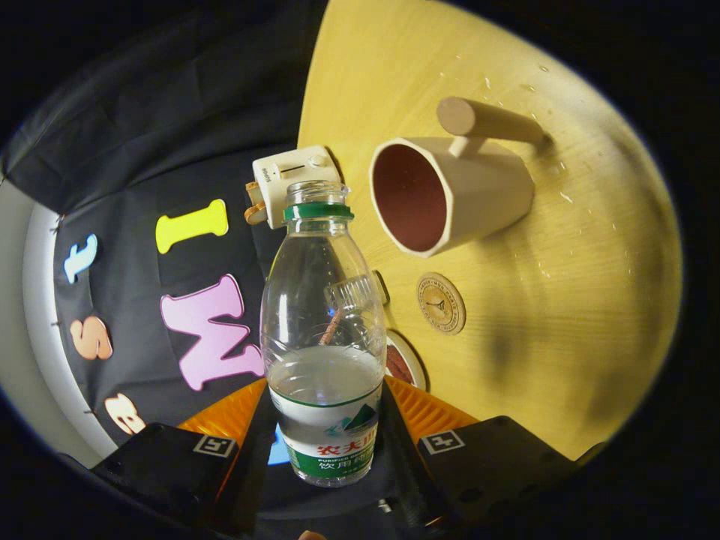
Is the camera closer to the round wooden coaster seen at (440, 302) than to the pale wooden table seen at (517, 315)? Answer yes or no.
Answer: no
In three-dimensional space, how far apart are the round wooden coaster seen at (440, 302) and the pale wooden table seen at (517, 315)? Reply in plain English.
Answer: Straight-line distance, the round wooden coaster seen at (440, 302) to the pale wooden table seen at (517, 315): 0.120 m.
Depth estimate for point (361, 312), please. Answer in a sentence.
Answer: The distance from the camera to point (361, 312) is 0.100 m.
